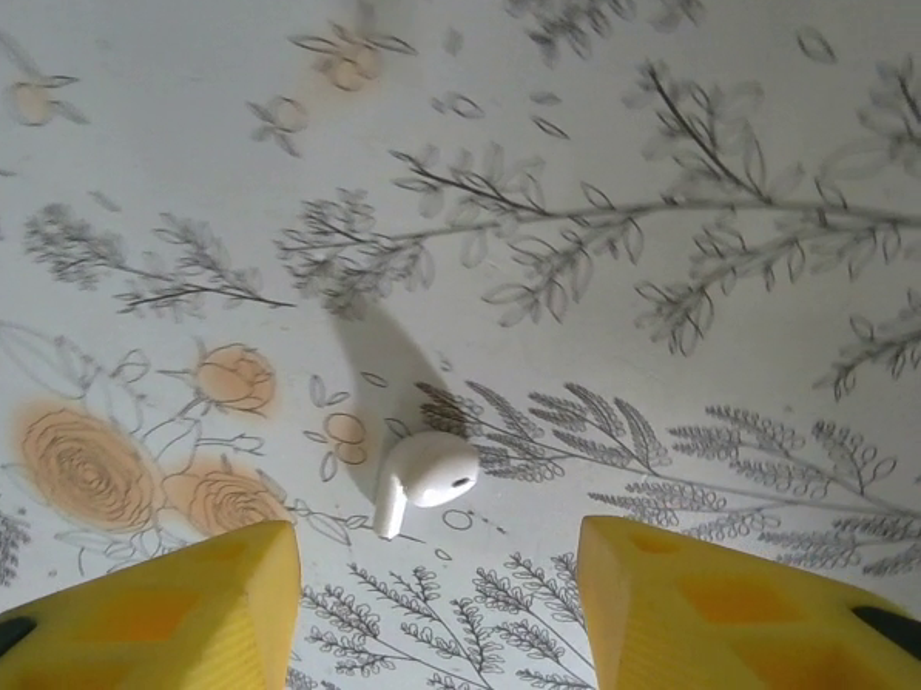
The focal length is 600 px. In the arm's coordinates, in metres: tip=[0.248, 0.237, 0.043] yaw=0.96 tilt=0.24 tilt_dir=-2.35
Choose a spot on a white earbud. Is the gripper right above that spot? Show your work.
White earbud: at (432, 466)
Where the gripper would land: (468, 451)
Error right in the picture ≈ -0.005 m
Error up in the picture ≈ -0.001 m
Picture right, in the arm's axes = (cos(yaw), sin(yaw)) = (cos(0.96), sin(0.96)) = (0.574, 0.819)
Picture up, in the arm's axes = (-sin(yaw), cos(yaw)) = (-0.819, 0.574)
Move = error right · picture right + error up · picture up = -0.005 · (0.574, 0.819) + (-0.001) · (-0.819, 0.574) = (-0.002, -0.005) m
New position = tip + move = (0.248, 0.237) + (-0.002, -0.005) = (0.246, 0.232) m
Distance to move = √((-0.002)² + (-0.005)²) = 0.005 m
Lined up (within 0.02 m)? 0.005 < 0.02, so yes
